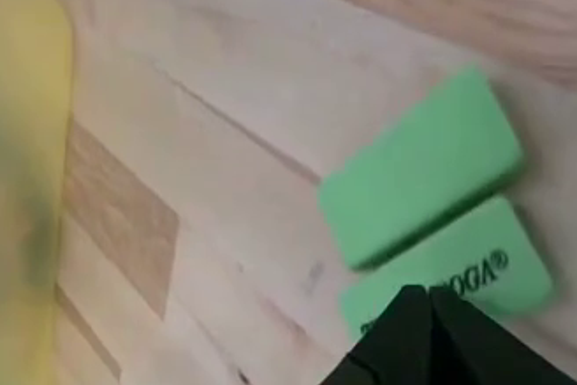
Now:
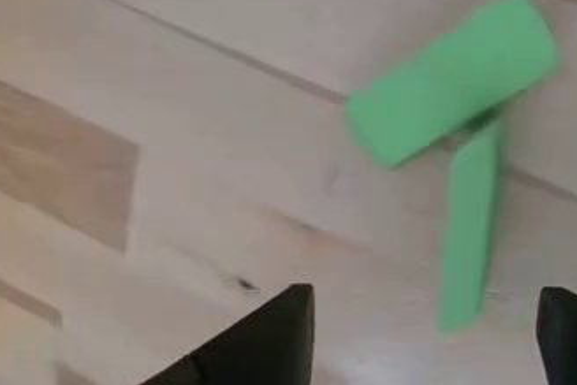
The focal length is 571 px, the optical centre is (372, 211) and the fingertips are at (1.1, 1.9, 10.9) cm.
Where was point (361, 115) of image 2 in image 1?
[332, 203]
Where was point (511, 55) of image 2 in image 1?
[466, 145]
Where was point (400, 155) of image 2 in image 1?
[360, 256]
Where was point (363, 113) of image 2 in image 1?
[334, 201]
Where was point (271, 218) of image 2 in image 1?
[269, 310]
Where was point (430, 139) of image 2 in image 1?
[389, 241]
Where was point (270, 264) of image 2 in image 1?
[264, 361]
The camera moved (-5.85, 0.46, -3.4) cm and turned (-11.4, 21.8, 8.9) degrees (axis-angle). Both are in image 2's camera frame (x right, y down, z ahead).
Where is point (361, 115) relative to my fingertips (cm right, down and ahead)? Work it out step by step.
Match in image 1: (332, 203)
Lens distortion: small
With the camera's turn undone = (332, 203) rotated by (11.4, -21.8, -8.9) degrees = (82, 105)
Shift in x = 82 - 361 = -279 px
Pixels from centre = 82 - 372 = -290 px
Depth = (focal length * move right - pixels from centre * move ahead) / shift = (571 * (-5.85) - (-290) * (-3.4)) / (-279) = (-3340.35 - 986) / (-279) = -4326.35 / (-279) = 15.5 cm
Right of the camera = (x - centre x) * depth / focal length = (361 - 372) * 15.5 / 571 = -0.3 cm
Down from the camera = (y - centre y) * depth / focal length = (115 - 211) * 15.5 / 571 = -2.6 cm
From the fingertips = (right, down, depth) - fingertips = (-0.3, -2.6, 15.5) - (1.1, 1.9, 10.9) = (-1.4, -4.5, 4.6) cm
Is that point where the fingertips would close? no
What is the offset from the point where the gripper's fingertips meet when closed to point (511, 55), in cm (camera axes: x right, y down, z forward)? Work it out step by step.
Match in image 1: (466, 145)
Lens distortion: small
With the camera's turn undone = (466, 145) rotated by (11.4, -21.8, -8.9) degrees = (224, 26)
Shift in x = 224 - 511 = -287 px
Pixels from centre = 224 - 372 = -148 px
Depth = (focal length * move right - pixels from centre * move ahead) / shift = (571 * (-5.85) - (-148) * (-3.4)) / (-287) = (-3340.35 - 503.2) / (-287) = -3843.55 / (-287) = 13.4 cm
Right of the camera = (x - centre x) * depth / focal length = (511 - 372) * 13.4 / 571 = 3.3 cm
Down from the camera = (y - centre y) * depth / focal length = (55 - 211) * 13.4 / 571 = -3.7 cm
From the fingertips = (right, down, depth) - fingertips = (3.3, -3.7, 13.4) - (1.1, 1.9, 10.9) = (2.2, -5.6, 2.5) cm
Is that point where the fingertips would close? no
